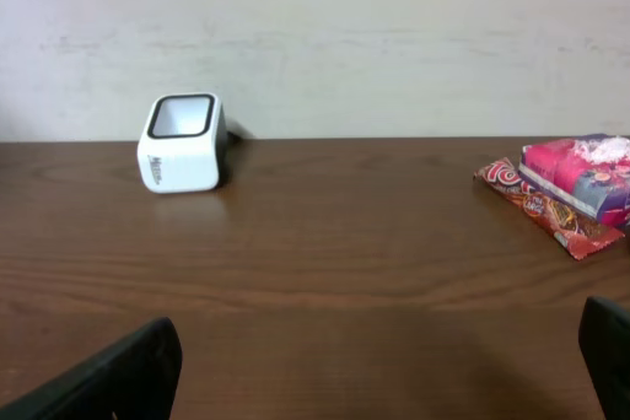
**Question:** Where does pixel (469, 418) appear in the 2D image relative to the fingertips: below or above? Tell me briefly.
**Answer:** In the 2D image, pixel (469, 418) is below the fingertips.

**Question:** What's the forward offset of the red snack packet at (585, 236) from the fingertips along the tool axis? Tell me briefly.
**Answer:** It's 25.3 centimetres.

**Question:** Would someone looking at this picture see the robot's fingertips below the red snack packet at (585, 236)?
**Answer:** Yes.

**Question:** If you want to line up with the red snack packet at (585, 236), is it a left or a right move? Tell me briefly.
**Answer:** From what I can see, right.

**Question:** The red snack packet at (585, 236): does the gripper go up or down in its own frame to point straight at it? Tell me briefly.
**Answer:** It's down in the gripper's frame.

